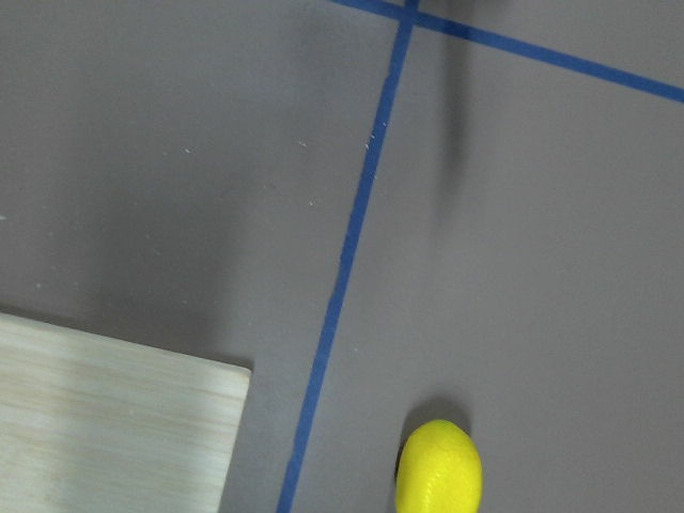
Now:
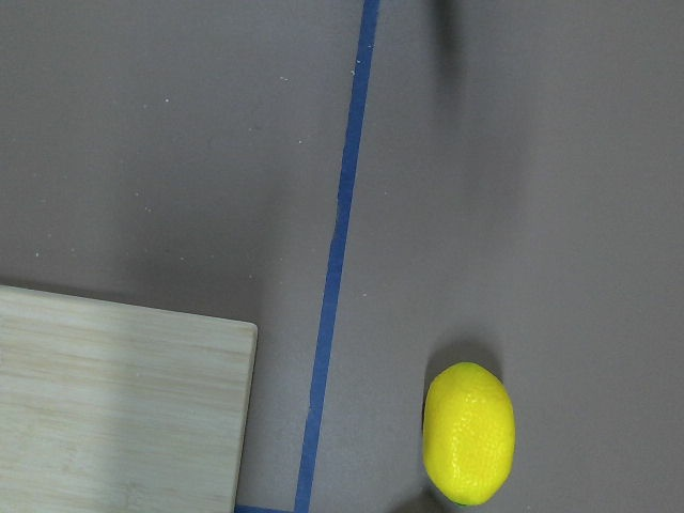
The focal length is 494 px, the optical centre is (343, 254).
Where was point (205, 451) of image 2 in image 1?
[191, 488]
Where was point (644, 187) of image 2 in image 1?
[607, 276]
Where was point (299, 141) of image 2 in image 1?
[310, 202]
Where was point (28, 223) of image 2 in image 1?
[30, 252]
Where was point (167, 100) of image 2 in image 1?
[186, 149]
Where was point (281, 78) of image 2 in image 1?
[299, 142]
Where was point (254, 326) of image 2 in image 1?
[249, 372]
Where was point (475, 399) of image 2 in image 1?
[449, 457]
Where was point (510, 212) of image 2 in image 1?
[492, 287]
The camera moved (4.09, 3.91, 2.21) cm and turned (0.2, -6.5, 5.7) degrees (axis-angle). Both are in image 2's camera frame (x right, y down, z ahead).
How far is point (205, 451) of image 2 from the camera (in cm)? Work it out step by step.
Same point in image 1: (191, 488)
Lens distortion: small
With the camera's turn undone = (191, 488) rotated by (-0.2, 6.5, -5.7) degrees = (273, 495)
Disparity in x = 273 - 205 = 68 px
Pixels from centre = 273 - 343 = -70 px
Depth = (focal length * move right - pixels from centre * move ahead) / disparity = (494 * 4.09 - (-70) * 2.21) / 68 = (2020.46 - (-154.7)) / 68 = 2175.16 / 68 = 32.0 cm
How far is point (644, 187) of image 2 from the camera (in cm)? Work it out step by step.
Same point in image 1: (607, 276)
Lens distortion: small
With the camera's turn undone = (607, 276) rotated by (-0.2, 6.5, -5.7) degrees = (685, 248)
Disparity in y = 248 - 187 = 61 px
Pixels from centre = 248 - 254 = -6 px
Depth = (focal length * move down - pixels from centre * move ahead) / disparity = (494 * 3.91 - (-6) * 2.21) / 61 = (1931.54 - (-13.26)) / 61 = 1944.8 / 61 = 31.9 cm
